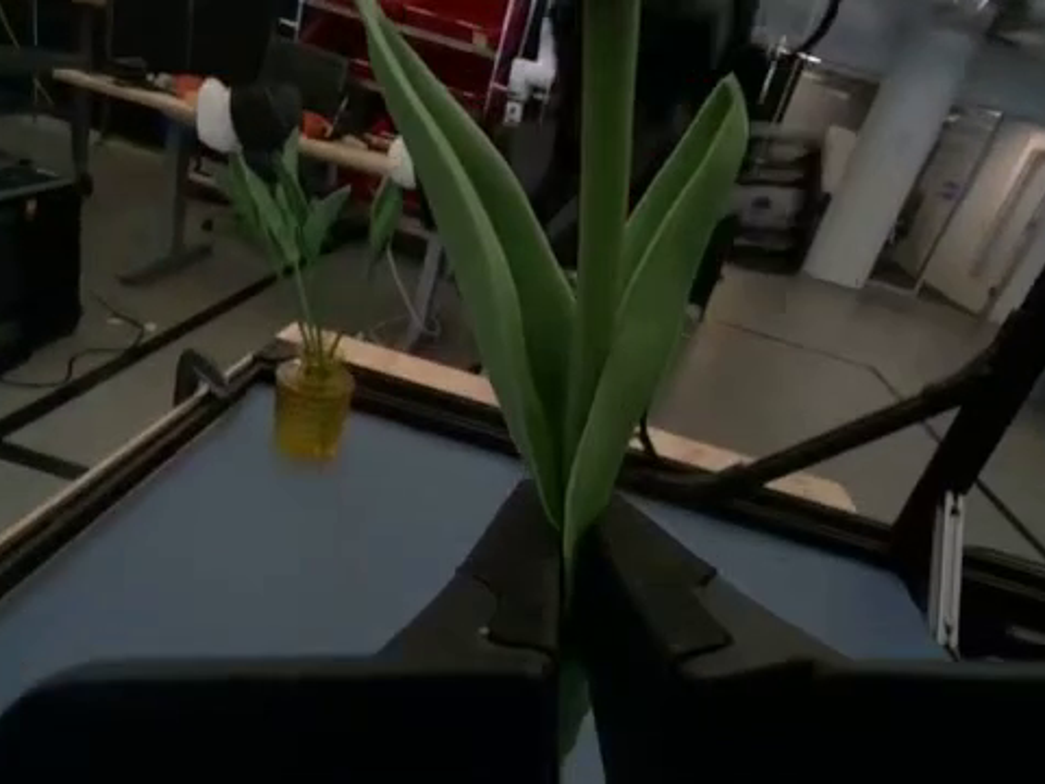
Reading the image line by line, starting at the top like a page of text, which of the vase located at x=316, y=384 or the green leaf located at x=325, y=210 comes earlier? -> the green leaf
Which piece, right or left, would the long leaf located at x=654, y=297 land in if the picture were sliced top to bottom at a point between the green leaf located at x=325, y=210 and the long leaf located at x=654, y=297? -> right
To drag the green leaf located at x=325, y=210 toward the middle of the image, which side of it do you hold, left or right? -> right
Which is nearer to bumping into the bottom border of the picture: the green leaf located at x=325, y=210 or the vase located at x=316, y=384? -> the vase
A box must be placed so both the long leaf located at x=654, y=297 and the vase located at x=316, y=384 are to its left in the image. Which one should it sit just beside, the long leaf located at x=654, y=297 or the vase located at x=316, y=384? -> the long leaf
